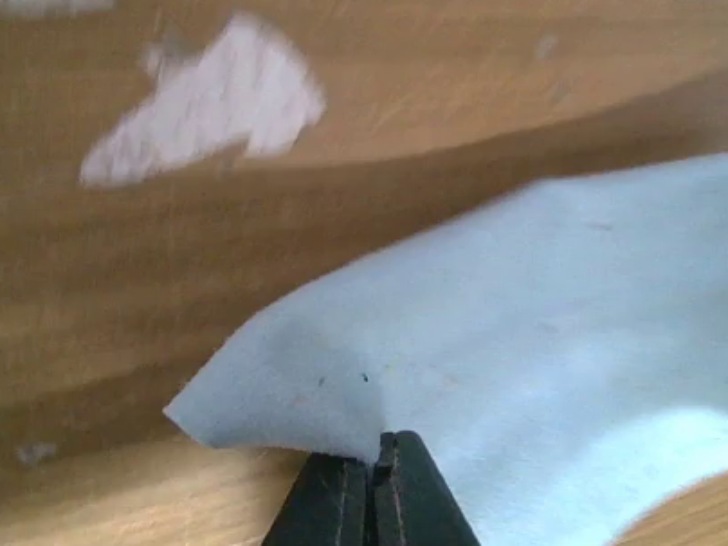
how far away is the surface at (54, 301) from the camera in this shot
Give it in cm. 9.7
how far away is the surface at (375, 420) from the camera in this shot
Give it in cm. 10.7
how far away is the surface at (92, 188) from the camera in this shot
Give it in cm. 9.5
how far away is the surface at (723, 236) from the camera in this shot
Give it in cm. 12.1
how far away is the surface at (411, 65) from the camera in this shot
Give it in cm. 10.6
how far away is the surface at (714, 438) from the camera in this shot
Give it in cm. 13.7
